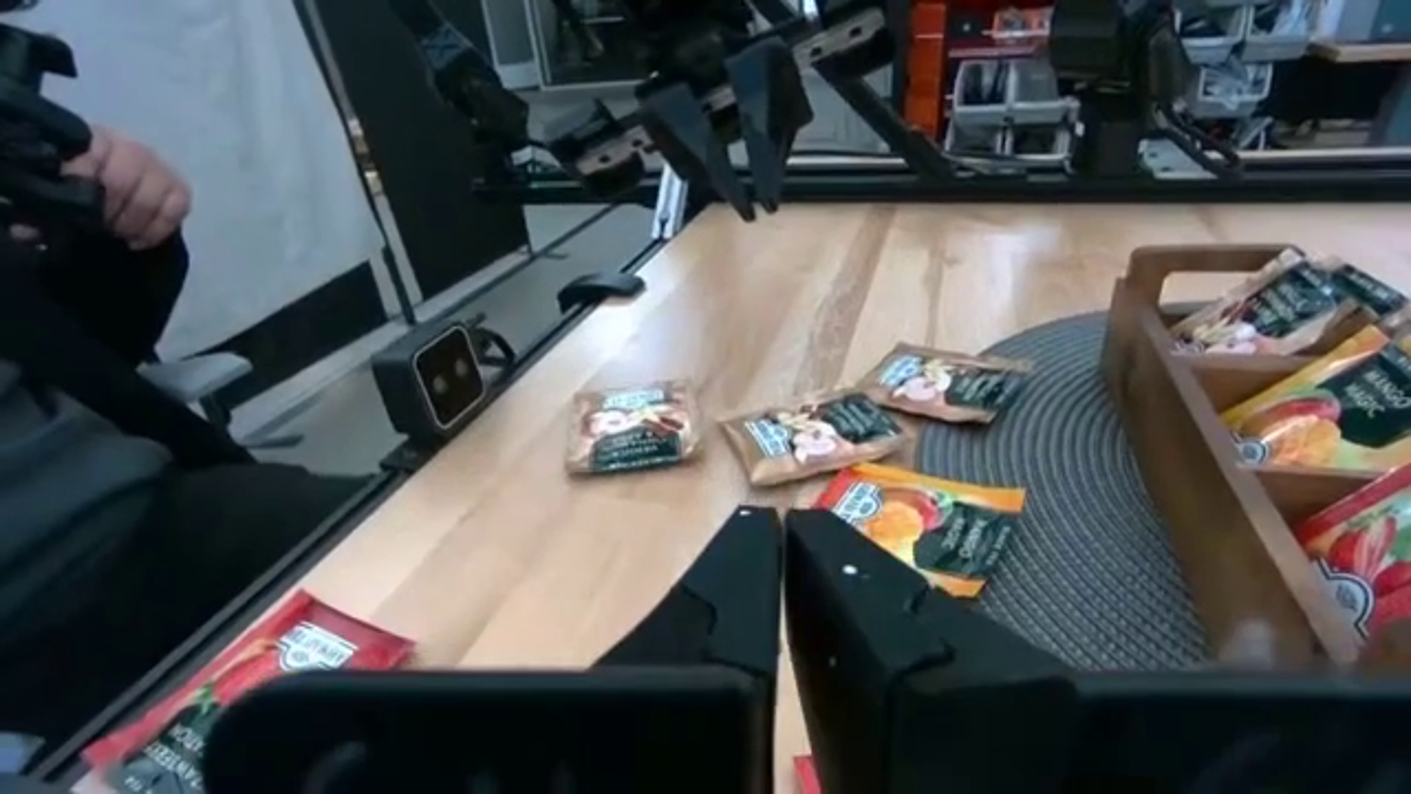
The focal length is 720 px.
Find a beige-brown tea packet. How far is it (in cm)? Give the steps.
Position in the image: (953, 387)
Edge pixels: (869, 374), (1013, 395)
Span in the image = √((1013 − 869)² + (395 − 374)²) = 146 px
Real span ≈ 7.2 cm
Depth = focal length × real span / span in the image = 720 × 7.2 / 146 = 35.5 cm
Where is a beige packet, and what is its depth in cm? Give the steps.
Position in the image: (801, 440)
Edge pixels: (736, 454), (888, 416)
Span in the image = √((888 − 736)² + (454 − 416)²) = 157 px
Real span ≈ 7.6 cm
Depth = focal length × real span / span in the image = 720 × 7.6 / 157 = 34.9 cm
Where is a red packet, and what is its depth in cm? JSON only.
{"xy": [305, 638], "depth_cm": 24.8}
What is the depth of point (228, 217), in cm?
199.8
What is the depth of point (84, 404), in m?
0.67
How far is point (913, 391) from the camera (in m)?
0.36
